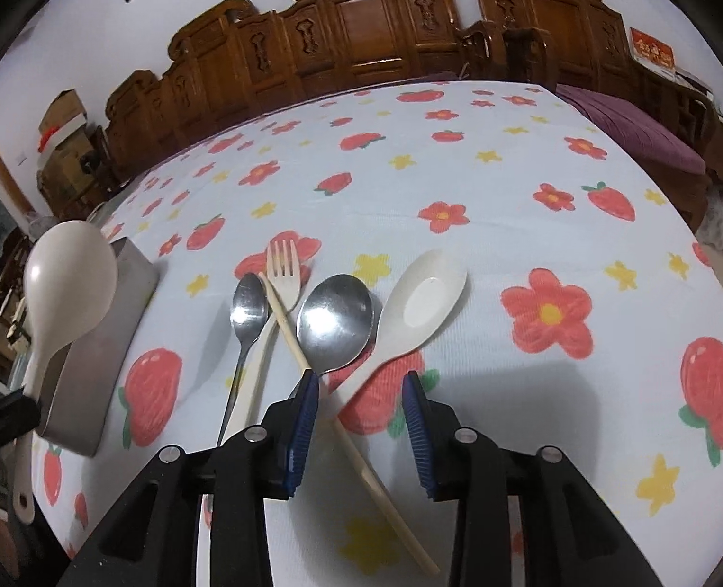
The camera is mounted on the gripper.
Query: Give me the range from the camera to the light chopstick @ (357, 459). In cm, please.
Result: 11.2 cm
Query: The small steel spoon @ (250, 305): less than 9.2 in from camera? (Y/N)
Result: Y
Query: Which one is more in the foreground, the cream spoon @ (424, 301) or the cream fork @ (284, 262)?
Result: the cream spoon
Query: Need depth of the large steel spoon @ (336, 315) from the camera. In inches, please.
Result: 5.5 in
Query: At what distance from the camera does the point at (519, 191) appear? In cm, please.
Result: 19.4 cm
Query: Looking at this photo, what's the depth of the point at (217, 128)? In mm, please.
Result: 1139 mm
